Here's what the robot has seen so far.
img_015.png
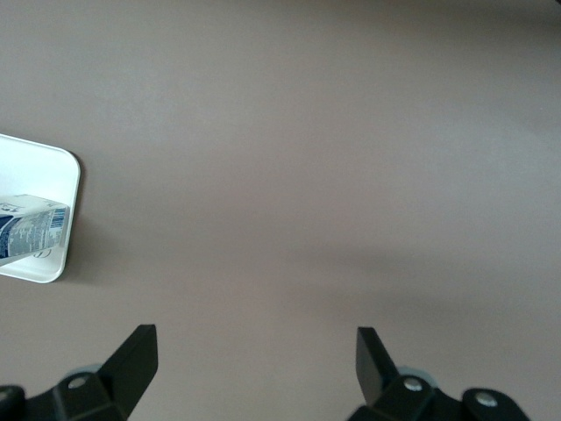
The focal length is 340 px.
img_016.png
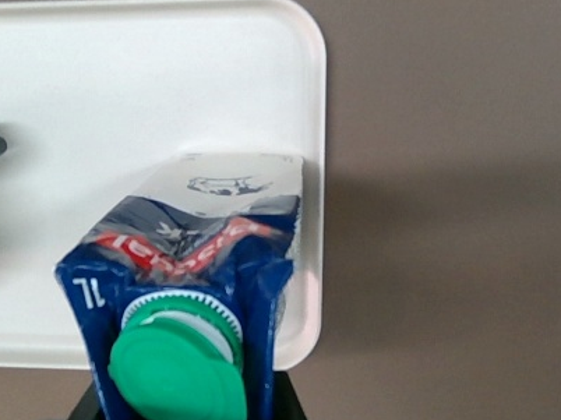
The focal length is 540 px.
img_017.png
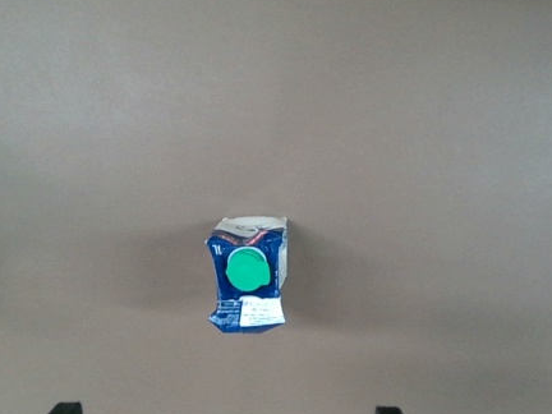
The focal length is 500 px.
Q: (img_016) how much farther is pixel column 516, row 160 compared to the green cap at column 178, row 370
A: Around 8.0 inches deeper.
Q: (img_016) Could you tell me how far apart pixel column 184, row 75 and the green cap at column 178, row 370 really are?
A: Close to 8.6 inches.
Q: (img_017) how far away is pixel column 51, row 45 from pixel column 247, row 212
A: About 11.5 inches.
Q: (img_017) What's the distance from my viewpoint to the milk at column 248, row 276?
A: It's 14.9 inches away.
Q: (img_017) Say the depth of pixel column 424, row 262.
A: 22.6 inches.
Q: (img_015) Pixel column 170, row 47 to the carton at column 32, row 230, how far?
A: Close to 13.2 inches.
